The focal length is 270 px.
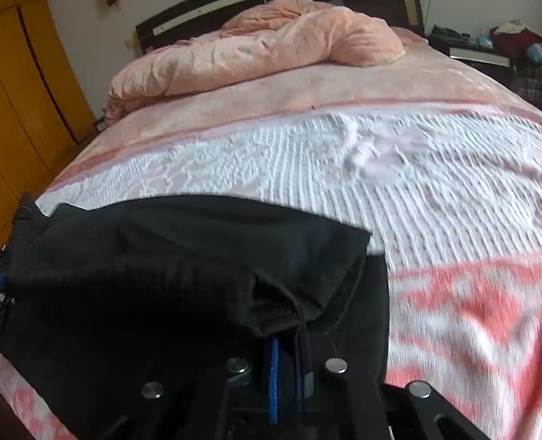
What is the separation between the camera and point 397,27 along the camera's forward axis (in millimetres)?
1197

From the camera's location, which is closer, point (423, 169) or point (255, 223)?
point (255, 223)

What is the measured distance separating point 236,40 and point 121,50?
5.426ft

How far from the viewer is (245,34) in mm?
1174

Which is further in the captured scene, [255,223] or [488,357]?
[255,223]

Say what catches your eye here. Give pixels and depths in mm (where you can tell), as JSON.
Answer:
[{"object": "rumpled pink duvet", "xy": [283, 42], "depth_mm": 752}, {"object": "cluttered nightstand", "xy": [481, 51]}, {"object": "bed", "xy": [415, 170], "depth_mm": 274}]

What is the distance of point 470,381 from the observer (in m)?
0.11

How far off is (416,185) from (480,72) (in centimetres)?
79.0

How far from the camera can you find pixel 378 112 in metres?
0.41

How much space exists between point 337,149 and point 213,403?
0.33m

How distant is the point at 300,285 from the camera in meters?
0.17

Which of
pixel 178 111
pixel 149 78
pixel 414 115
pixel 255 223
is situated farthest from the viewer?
pixel 149 78

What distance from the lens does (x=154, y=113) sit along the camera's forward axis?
91.8cm

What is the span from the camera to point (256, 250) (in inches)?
7.23

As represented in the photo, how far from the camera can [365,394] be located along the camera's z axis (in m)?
0.06

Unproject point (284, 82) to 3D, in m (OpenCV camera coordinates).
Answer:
(0.034, -0.389, 0.703)

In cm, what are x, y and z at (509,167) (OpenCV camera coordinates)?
(28.9, -7.5, 23.6)

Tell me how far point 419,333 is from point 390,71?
719mm
